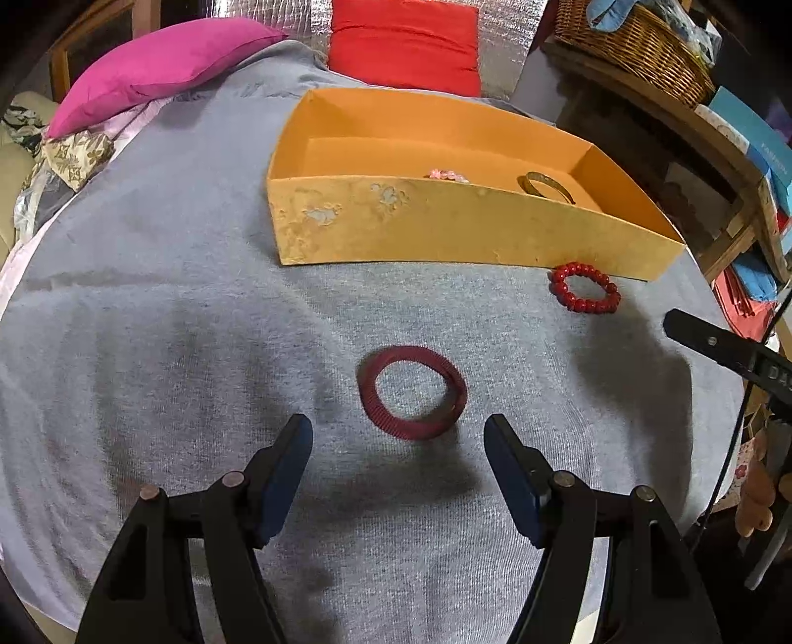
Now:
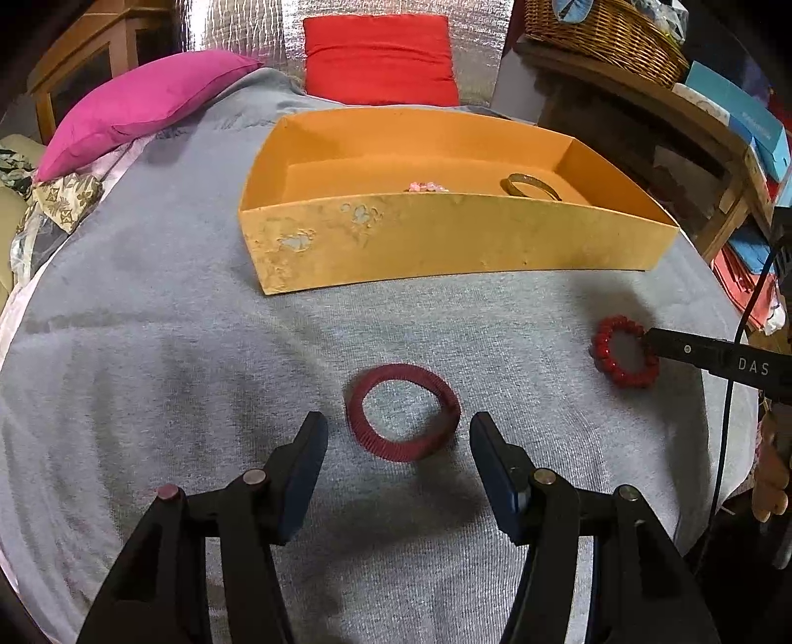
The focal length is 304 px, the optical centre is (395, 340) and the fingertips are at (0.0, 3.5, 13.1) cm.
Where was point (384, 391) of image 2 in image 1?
[396, 369]
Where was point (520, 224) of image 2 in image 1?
[537, 223]
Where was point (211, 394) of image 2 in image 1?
[221, 360]
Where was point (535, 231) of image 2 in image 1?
[550, 231]
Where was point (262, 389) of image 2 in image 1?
[275, 357]
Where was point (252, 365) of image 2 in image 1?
[266, 333]
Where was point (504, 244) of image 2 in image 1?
[519, 240]
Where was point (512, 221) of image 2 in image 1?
[530, 219]
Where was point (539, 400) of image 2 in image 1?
[540, 391]
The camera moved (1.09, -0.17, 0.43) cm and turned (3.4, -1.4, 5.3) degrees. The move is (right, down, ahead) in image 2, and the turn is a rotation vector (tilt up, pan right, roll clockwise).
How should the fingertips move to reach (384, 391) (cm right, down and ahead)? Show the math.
Match in image 1: (396, 369)
Lens distortion: small
Corrected for the turn = (396, 369) rotated by (-3.4, 1.4, -5.3) degrees = (407, 387)
Parallax in x = 407 - 384 = 23 px
Pixels from centre = 407 - 395 = 12 px
Depth = (focal length * move right - pixels from centre * move ahead) / parallax = (304 * 1.09 - 12 * 0.43) / 23 = (331.36 - 5.16) / 23 = 326.2 / 23 = 14.2 cm
Right of the camera = (x - centre x) * depth / focal length = (384 - 395) * 14.2 / 304 = -0.5 cm
Down from the camera = (y - centre y) * depth / focal length = (391 - 340) * 14.2 / 304 = 2.4 cm
From the fingertips = (right, down, depth) - fingertips = (-0.5, 2.4, 14.2) - (0.0, 3.5, 13.1) = (-0.5, -1.1, 1.1) cm
Between the fingers? maybe
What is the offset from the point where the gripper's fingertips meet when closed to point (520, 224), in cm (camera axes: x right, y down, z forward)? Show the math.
Match in image 1: (537, 223)
Lens distortion: too large to triangulate
Estimated depth: about 16.1 cm
Right of the camera: about 7.4 cm
Down from the camera: about -6.9 cm
From the fingertips = (right, down, depth) - fingertips = (7.4, -6.9, 16.1) - (0.0, 3.5, 13.1) = (7.4, -10.4, 3.0) cm
Between the fingers? no
